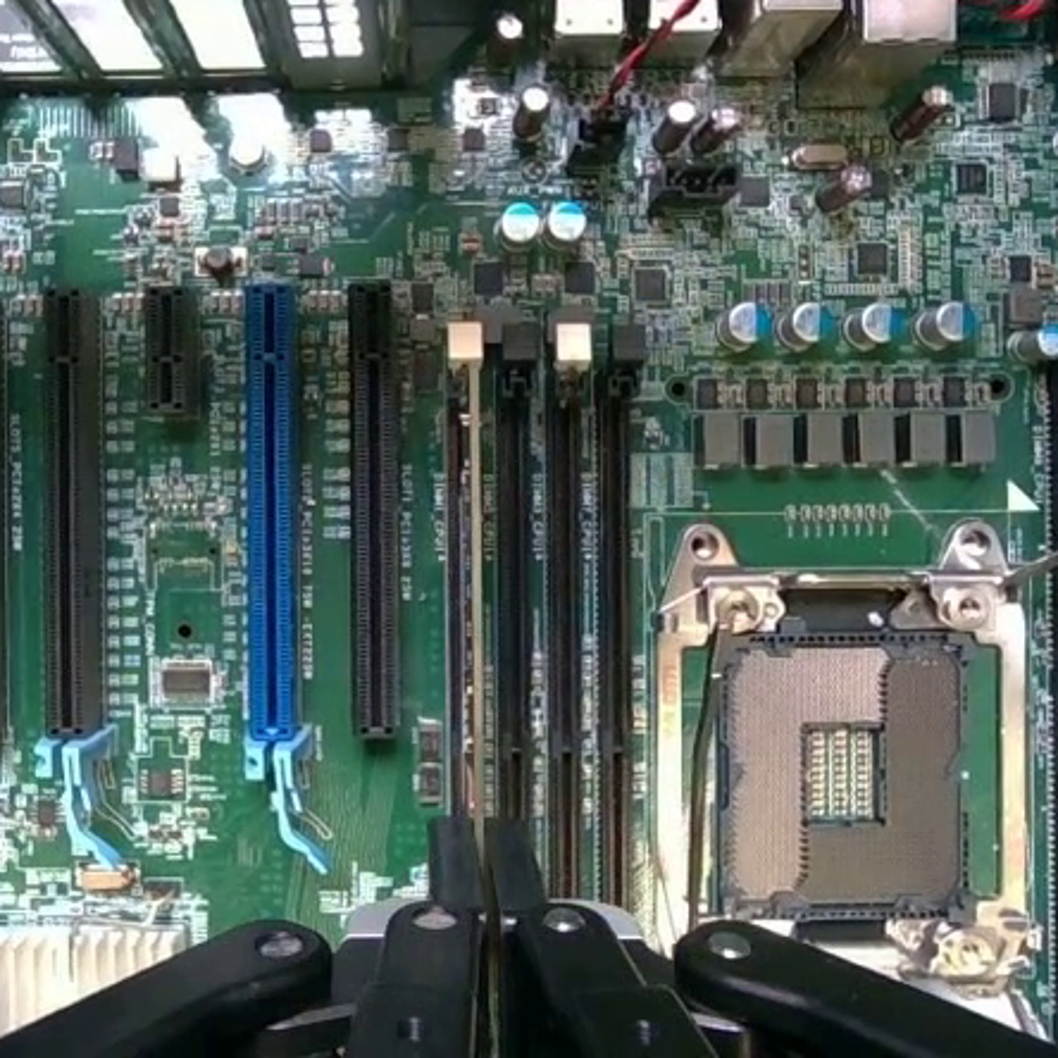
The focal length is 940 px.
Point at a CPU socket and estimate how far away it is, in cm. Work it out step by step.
Pixel: (830, 758)
Edges: (842, 635), (842, 916)
Apparent size = 916 - 635 = 281 px
Physical size ≈ 5.8 cm
Depth = focal length · physical size / apparent size = 940 · 5.8 / 281 = 19.4 cm
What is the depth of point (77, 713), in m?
0.19
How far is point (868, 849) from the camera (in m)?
0.19
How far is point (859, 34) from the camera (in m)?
0.17
